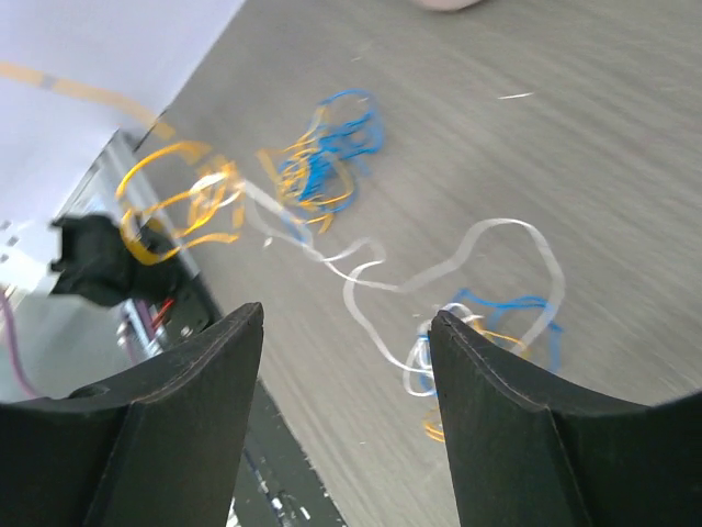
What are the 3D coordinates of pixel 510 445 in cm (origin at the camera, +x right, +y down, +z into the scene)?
(2.7, 3.1, 7.3)

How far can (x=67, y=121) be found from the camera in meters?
0.646

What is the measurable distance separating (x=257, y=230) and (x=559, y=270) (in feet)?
1.062

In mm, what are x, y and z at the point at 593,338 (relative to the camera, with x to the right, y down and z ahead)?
(177, 56, 313)

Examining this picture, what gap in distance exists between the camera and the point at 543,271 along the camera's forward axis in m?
0.339

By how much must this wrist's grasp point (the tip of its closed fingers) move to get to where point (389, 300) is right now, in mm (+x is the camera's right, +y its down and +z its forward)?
(37, 17, 251)

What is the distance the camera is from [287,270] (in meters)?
0.467

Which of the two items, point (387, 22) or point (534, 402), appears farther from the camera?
point (387, 22)

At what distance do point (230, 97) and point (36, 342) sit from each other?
510 mm

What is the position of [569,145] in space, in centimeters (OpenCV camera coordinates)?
(17.7, -9.6, 34.8)

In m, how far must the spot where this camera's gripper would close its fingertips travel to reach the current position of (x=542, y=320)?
0.239

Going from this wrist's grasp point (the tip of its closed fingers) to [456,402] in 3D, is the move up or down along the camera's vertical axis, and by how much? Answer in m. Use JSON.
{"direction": "down", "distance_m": 0.017}

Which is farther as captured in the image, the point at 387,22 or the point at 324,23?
the point at 324,23

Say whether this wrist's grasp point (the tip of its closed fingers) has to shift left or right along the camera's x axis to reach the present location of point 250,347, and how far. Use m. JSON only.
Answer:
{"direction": "left", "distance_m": 0.028}

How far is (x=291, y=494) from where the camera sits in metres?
0.411

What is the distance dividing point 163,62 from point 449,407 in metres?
0.725

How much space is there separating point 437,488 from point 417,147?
0.303 metres

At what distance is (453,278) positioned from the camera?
0.374m

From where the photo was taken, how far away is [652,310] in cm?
29.9

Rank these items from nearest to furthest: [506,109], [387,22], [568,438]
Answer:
[568,438], [506,109], [387,22]

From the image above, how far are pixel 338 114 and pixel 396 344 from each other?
259 mm

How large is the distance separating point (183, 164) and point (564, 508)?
622 mm

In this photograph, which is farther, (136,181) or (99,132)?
(99,132)

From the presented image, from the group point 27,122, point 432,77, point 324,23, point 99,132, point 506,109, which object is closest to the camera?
point 506,109

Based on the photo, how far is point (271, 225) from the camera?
1.612ft

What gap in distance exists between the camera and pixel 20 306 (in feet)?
2.432

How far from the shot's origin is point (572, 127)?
350mm
